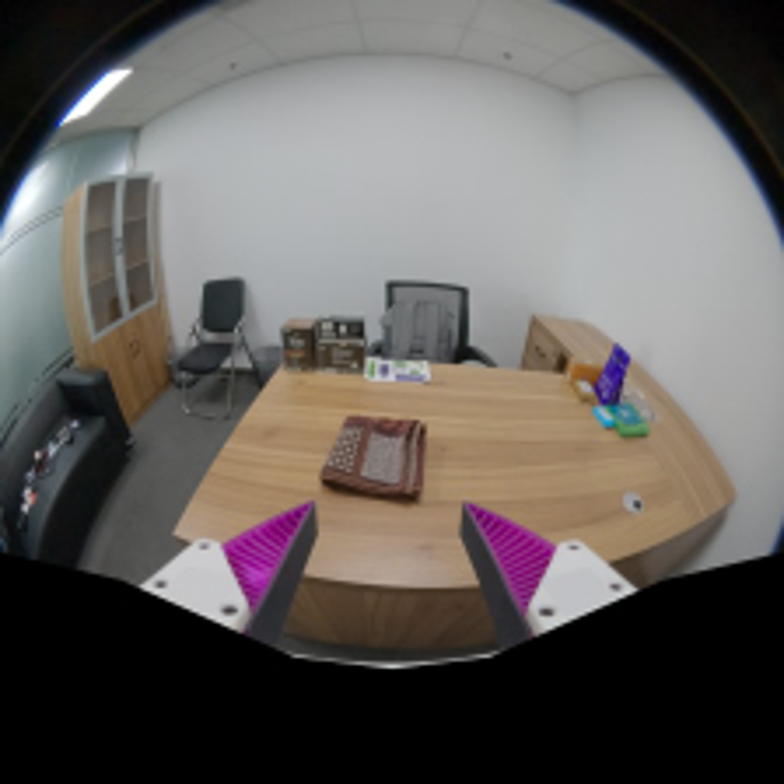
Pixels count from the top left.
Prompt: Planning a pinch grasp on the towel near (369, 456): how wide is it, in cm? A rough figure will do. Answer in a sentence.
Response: To fit around the towel near (369, 456), the fingers should spread 17 cm.

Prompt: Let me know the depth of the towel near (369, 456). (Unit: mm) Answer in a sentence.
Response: In this image, the depth of the towel near (369, 456) is roughly 574 mm.

